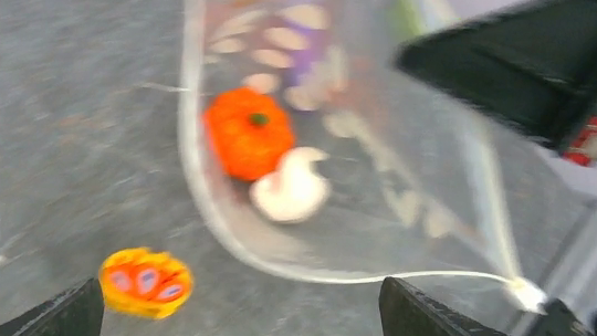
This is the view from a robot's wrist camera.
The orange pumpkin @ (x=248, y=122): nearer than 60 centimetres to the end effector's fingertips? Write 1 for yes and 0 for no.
1
